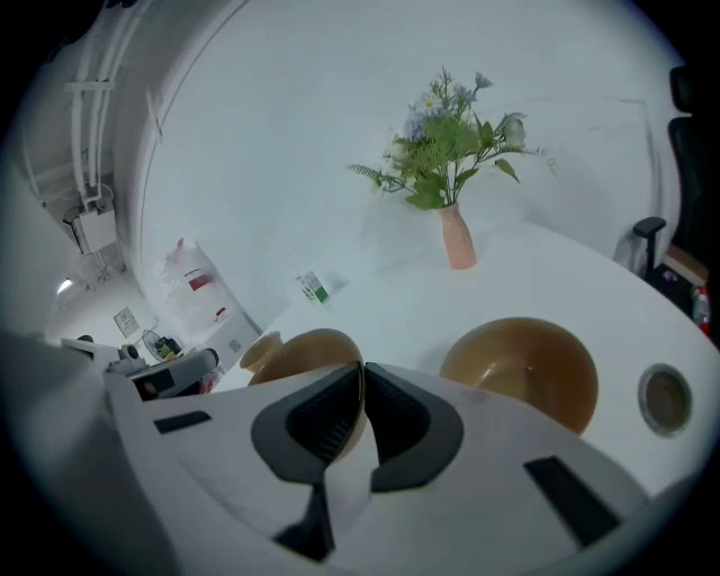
- which farther the spot at 465,353 or the spot at 479,275: spot at 479,275
- the spot at 223,173 z distance from camera (mm): 496
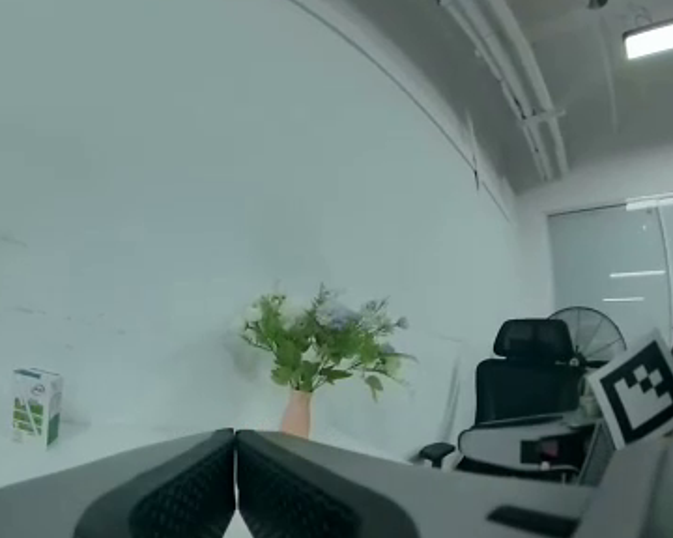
- which farther the spot at 294,155 or the spot at 318,73: spot at 318,73
- the spot at 427,68 z distance from camera (mm): 1776
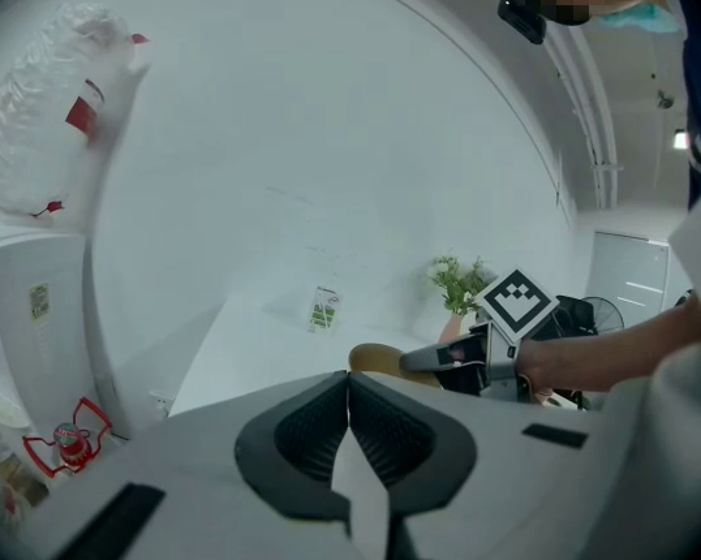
- which farther the spot at 489,156 or the spot at 365,337: spot at 489,156
- the spot at 327,274 z distance from camera (mm): 536
